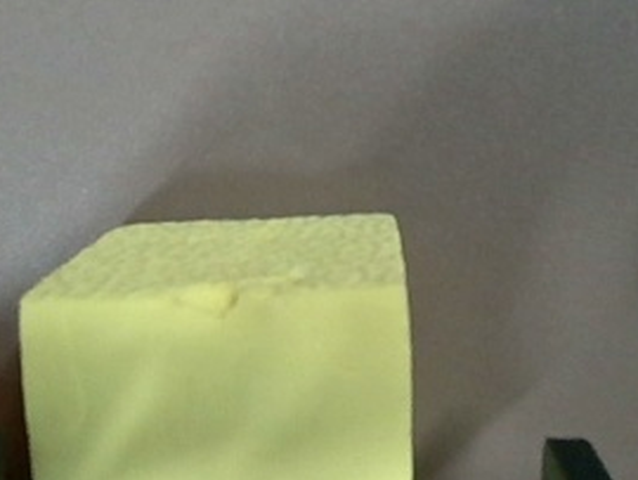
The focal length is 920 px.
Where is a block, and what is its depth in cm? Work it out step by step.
Pixel: (220, 372)
Edges: (32, 457), (410, 446)
Size in the image = sqrt((410 - 32)**2 + (457 - 446)**2) = 378 px
Real size ~ 5.7 cm
Depth = focal length * real size / size in the image = 920 * 5.7 / 378 = 13.9 cm
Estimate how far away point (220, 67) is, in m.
0.191
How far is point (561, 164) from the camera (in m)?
0.191
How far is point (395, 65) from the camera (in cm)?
19.0
